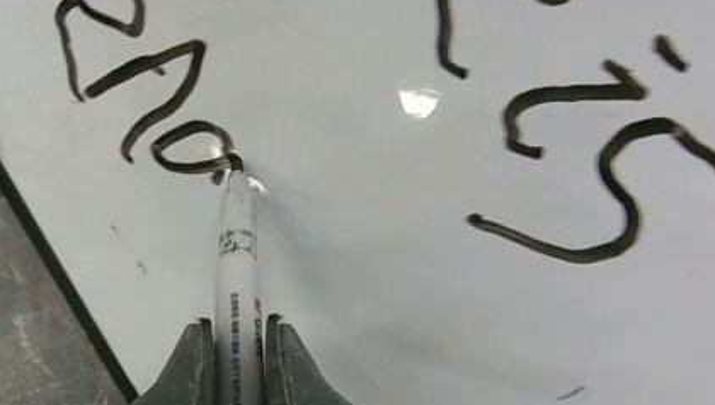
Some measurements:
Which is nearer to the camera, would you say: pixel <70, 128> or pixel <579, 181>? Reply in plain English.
It's pixel <579, 181>.
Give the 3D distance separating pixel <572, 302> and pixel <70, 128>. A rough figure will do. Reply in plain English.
It comes to 135 mm.
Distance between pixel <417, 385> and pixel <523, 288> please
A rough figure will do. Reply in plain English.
Roughly 38 mm in a straight line.
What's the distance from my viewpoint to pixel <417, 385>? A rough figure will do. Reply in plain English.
Approximately 189 mm.
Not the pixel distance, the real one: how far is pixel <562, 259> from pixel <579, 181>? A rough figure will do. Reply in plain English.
18 mm
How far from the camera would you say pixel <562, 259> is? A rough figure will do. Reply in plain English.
Estimated at 171 mm.
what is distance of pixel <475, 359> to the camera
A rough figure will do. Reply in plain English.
That's 183 mm.
